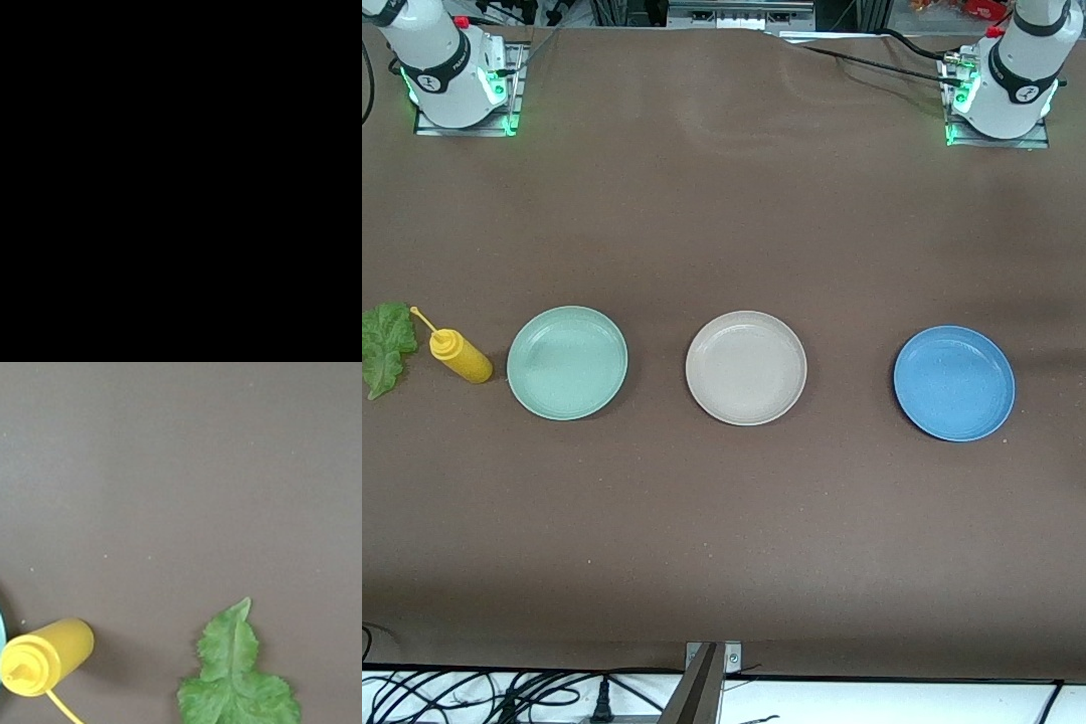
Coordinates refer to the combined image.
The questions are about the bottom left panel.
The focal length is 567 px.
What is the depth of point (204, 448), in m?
0.541
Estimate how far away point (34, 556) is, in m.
0.556
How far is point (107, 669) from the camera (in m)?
0.569
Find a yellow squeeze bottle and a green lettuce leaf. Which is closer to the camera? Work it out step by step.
Yellow squeeze bottle: at (51, 660), depth ~ 42.5 cm
Green lettuce leaf: at (237, 700), depth ~ 56.0 cm
Comparison: 42.5 < 56.0
Closer to the camera: yellow squeeze bottle
